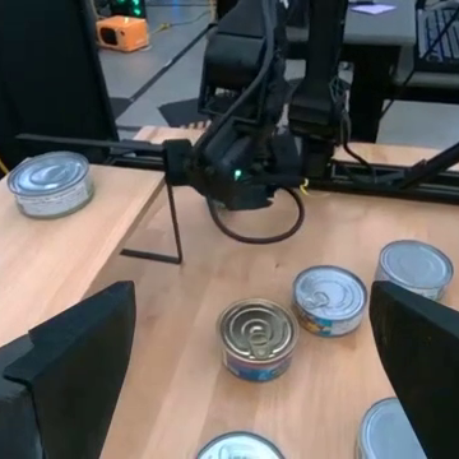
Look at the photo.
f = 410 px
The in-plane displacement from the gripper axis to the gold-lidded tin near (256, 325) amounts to 0.04 m right and 0.19 m down.
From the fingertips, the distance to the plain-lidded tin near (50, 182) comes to 0.36 m.
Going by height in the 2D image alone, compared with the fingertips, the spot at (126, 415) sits lower.
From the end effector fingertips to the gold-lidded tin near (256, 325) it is 0.35 m.
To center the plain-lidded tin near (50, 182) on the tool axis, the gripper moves 0.17 m left and 0.04 m down.
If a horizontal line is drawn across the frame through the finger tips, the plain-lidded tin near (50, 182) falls above it.
